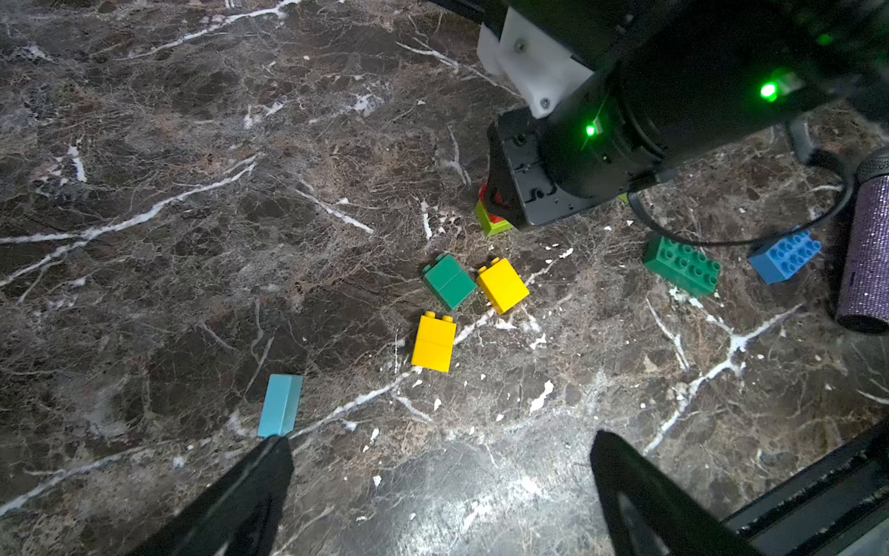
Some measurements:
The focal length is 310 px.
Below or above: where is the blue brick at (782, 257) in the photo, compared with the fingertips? above
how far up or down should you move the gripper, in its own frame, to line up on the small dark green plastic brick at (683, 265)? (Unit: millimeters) 48 down
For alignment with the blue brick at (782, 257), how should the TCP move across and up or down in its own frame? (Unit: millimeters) 361 right, 48 down
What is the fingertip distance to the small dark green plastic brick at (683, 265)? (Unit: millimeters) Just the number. 331
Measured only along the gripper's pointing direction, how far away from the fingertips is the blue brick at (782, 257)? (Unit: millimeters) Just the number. 231
